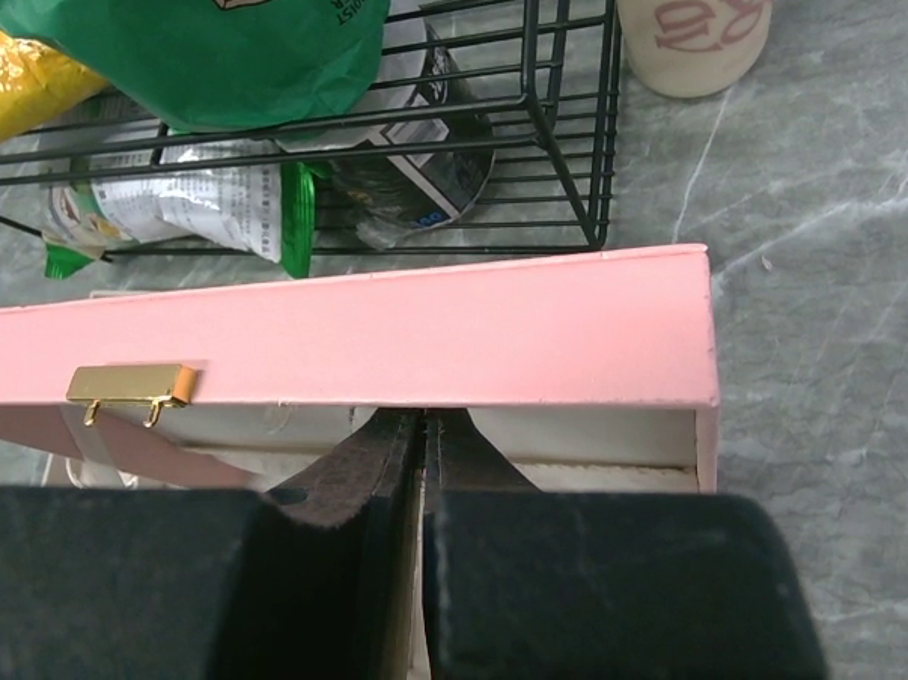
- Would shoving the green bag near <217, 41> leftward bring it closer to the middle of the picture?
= no
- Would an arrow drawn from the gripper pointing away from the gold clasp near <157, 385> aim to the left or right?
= right
